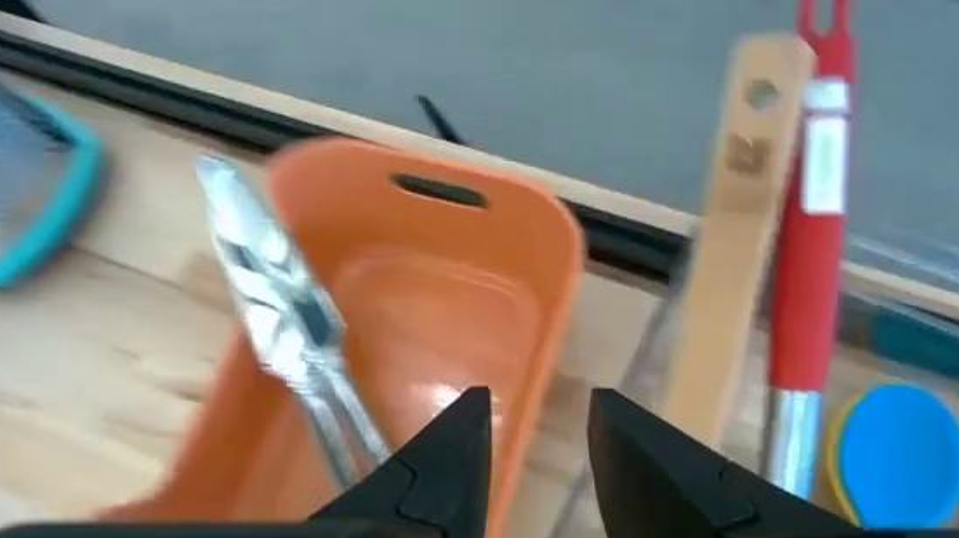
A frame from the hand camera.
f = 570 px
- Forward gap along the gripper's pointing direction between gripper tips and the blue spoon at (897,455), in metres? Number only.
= 0.110
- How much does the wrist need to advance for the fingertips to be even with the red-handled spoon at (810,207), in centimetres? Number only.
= 8.0
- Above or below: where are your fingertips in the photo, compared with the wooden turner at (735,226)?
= below
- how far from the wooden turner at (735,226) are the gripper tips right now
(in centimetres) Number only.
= 10.8
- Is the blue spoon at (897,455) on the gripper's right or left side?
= right
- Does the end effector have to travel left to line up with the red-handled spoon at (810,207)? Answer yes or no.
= no
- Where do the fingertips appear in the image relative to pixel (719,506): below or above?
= above
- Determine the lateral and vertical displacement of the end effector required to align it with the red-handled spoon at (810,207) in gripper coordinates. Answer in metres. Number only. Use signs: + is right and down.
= [0.089, -0.026]
